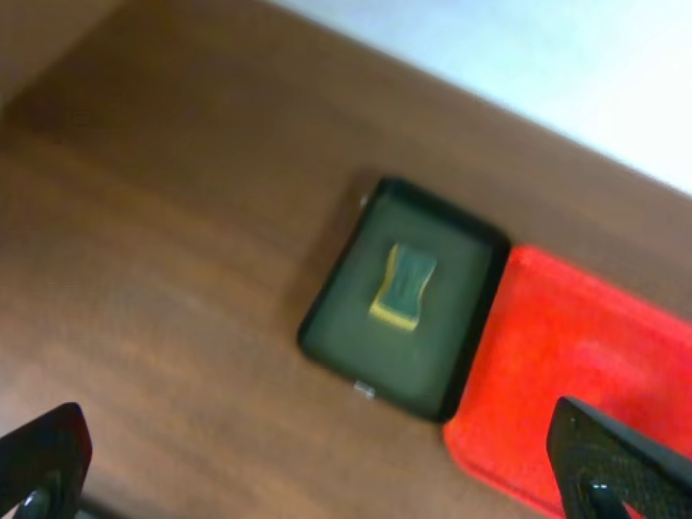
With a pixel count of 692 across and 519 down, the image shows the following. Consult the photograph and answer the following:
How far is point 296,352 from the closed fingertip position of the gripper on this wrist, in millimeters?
439

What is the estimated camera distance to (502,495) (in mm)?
504

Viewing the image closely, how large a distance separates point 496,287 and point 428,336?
4.48 inches

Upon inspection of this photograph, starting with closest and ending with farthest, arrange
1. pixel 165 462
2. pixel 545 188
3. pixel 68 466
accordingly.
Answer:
pixel 68 466, pixel 165 462, pixel 545 188

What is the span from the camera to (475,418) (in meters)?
0.533

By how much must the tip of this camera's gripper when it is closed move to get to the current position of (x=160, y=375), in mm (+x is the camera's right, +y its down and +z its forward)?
(-191, 89, 390)

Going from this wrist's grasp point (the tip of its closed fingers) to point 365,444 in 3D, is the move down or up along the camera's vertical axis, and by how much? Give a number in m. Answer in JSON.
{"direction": "down", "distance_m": 0.163}

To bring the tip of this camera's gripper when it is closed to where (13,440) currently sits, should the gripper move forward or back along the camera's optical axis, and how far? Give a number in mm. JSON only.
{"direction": "back", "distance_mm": 23}

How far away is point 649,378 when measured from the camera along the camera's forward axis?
1.975 ft

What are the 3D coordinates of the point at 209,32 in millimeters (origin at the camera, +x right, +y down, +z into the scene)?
(-214, -355, 719)

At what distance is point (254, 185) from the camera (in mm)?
611

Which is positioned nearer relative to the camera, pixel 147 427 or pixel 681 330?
pixel 147 427

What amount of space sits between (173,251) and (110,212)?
9.4cm

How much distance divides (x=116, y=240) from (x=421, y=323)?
0.378 meters

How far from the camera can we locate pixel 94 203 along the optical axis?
55.4 centimetres

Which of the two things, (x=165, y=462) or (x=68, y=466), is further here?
(x=165, y=462)

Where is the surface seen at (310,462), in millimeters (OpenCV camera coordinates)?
(-37, 209, 480)

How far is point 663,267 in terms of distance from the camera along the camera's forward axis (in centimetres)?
69.0

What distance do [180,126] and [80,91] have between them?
14.7 centimetres

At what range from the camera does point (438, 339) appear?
0.567m

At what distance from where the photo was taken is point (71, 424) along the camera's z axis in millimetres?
87

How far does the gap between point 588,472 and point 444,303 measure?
0.512 metres

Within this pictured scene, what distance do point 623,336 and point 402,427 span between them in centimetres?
32.8

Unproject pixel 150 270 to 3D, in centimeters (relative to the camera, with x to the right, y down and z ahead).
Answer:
(-22.8, 1.2, 53.3)

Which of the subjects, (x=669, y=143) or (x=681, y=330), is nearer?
(x=681, y=330)

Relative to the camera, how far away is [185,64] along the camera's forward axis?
68.0cm

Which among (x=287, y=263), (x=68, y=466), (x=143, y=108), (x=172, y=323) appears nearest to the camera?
(x=68, y=466)
